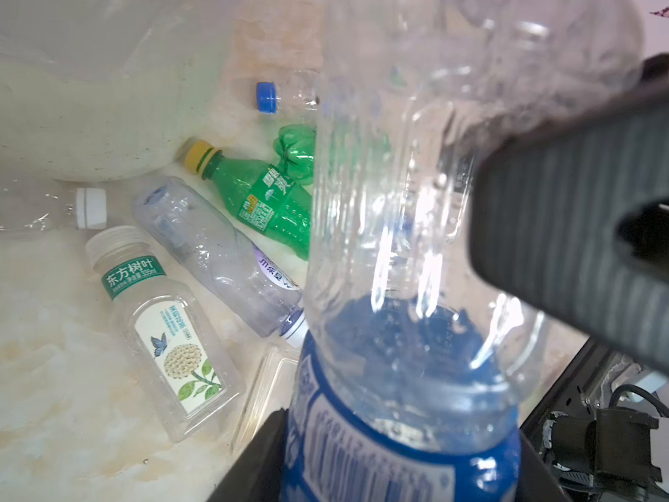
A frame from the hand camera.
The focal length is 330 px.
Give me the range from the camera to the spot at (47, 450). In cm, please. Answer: approx. 27.8 cm
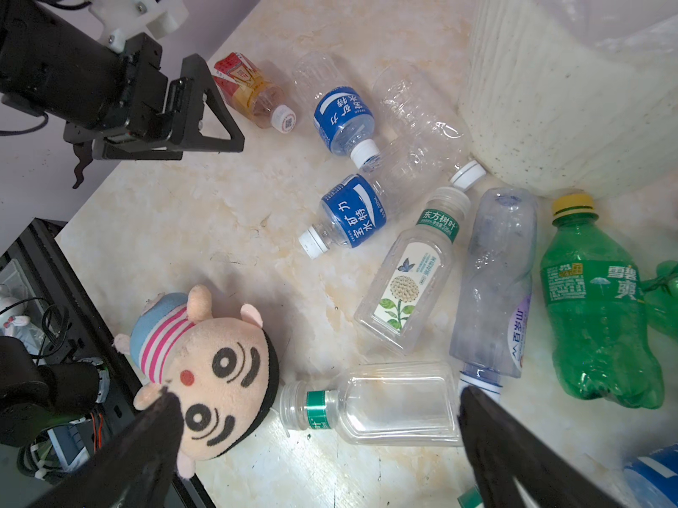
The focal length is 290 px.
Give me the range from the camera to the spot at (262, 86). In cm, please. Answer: approx. 35.7 cm
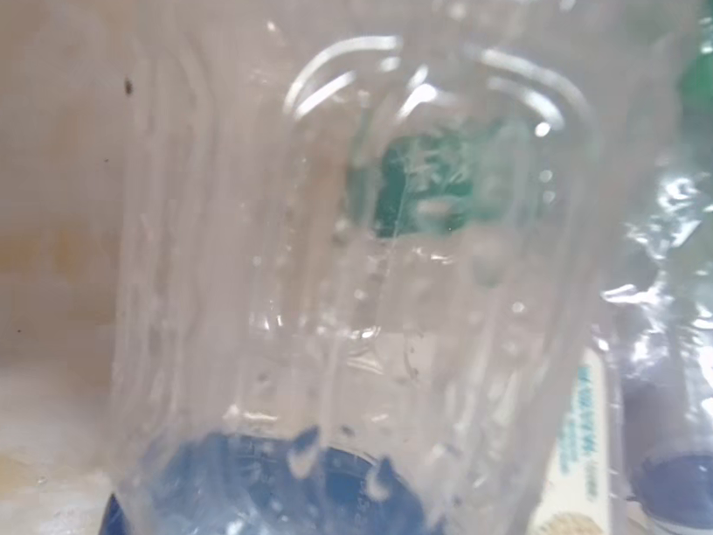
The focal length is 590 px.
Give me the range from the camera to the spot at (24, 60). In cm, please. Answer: approx. 12.4 cm
